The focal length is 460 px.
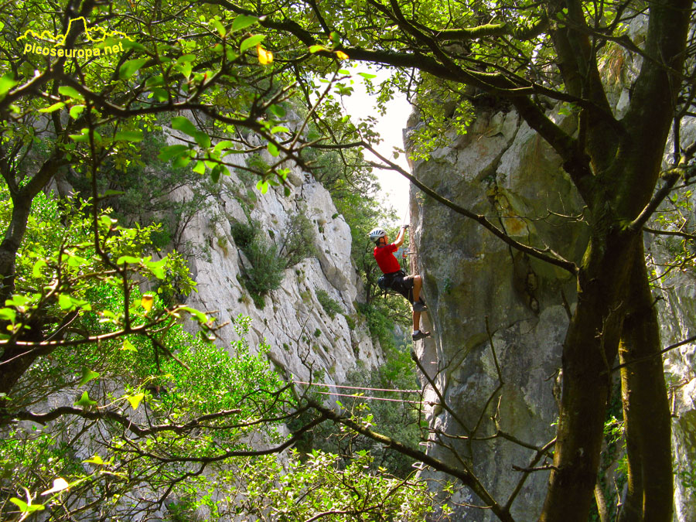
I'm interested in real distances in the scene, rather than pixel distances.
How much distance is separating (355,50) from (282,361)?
42.9 feet

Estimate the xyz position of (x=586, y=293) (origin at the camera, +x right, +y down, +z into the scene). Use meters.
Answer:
(0.95, 0.13, 1.82)

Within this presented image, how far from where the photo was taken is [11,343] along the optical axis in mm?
1076

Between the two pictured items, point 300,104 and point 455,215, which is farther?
point 300,104

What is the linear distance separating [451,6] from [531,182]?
3.85 m

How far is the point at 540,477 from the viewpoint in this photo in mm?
6902

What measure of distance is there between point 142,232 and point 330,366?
13.1m

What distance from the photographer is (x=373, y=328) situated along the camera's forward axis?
74.9ft

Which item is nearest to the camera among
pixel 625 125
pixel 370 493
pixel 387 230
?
pixel 625 125

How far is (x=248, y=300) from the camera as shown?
576 inches

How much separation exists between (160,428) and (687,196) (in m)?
4.09

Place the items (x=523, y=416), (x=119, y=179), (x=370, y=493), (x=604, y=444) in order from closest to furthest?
(x=370, y=493)
(x=604, y=444)
(x=523, y=416)
(x=119, y=179)

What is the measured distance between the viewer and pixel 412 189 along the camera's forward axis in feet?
32.3

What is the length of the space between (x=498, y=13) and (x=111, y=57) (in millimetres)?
3214

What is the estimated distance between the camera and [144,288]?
11.2 metres

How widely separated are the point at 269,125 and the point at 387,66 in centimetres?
246

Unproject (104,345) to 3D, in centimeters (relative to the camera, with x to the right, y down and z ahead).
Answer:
(-249, 86, 467)

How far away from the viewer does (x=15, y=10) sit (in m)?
3.66

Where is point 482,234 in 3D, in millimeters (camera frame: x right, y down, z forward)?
(2403, -471, 8156)

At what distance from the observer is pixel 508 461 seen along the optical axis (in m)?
7.47

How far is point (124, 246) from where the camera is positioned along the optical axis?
4.00 m

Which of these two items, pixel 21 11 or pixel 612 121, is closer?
pixel 612 121

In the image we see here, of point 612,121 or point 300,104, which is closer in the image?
point 612,121
